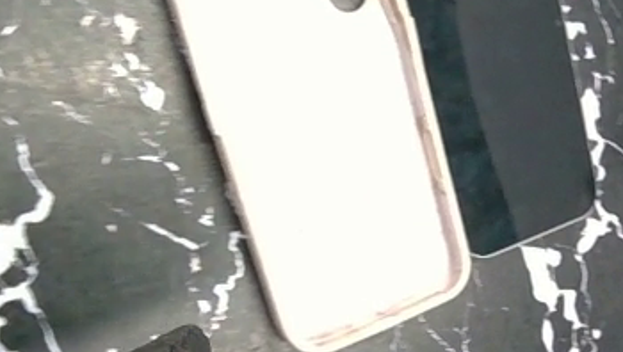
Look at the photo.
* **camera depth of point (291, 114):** 10.6 in
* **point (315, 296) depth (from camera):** 10.7 in
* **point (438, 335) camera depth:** 11.5 in
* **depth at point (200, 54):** 10.2 in
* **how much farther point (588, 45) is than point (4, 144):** 2.8 in
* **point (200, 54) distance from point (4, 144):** 2.5 in
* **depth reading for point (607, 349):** 12.7 in
